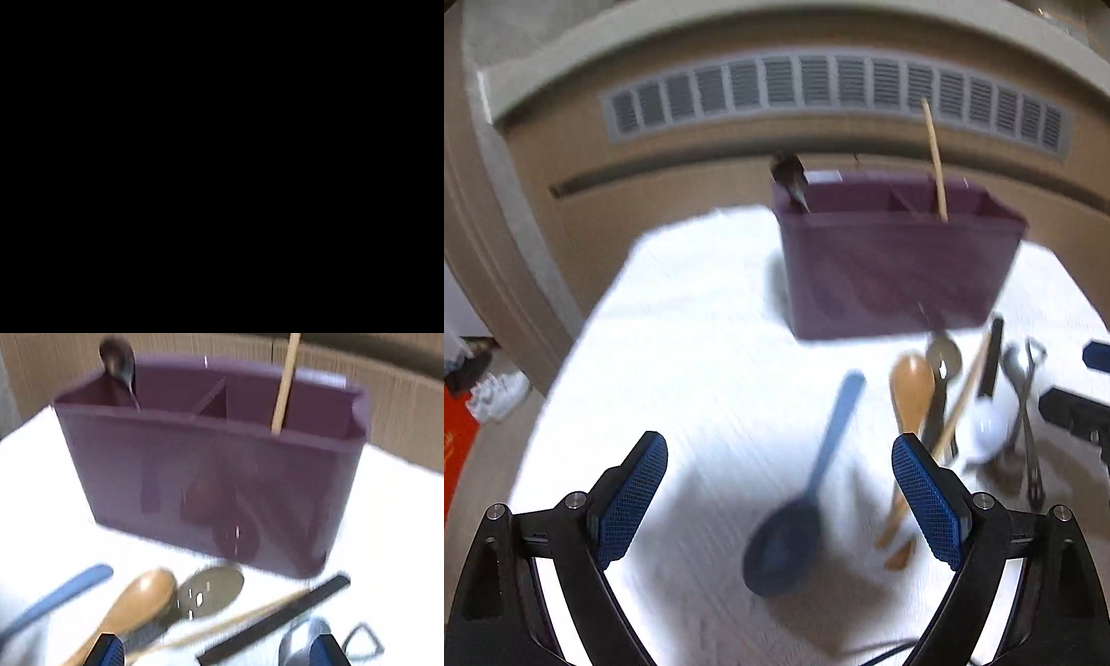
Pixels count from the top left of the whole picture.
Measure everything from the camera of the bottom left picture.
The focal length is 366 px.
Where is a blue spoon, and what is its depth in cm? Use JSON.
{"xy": [56, 597], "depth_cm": 23.1}
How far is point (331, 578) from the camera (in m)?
0.231
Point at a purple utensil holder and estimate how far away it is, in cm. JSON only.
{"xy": [218, 475], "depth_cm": 19.3}
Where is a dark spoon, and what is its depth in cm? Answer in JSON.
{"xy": [118, 362], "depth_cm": 23.6}
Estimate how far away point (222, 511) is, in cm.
21.2
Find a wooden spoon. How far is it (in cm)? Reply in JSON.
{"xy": [129, 611], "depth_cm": 21.3}
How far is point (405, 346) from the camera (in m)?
0.239
